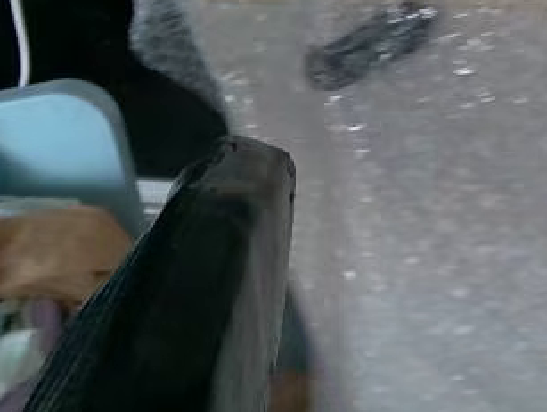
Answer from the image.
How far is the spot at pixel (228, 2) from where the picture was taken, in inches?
Its depth is about 11.0 in.
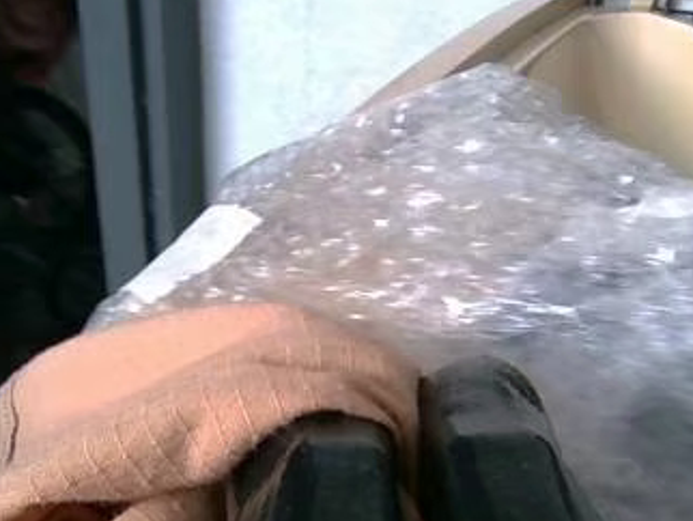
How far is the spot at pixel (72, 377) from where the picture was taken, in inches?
Its depth is about 5.0 in.
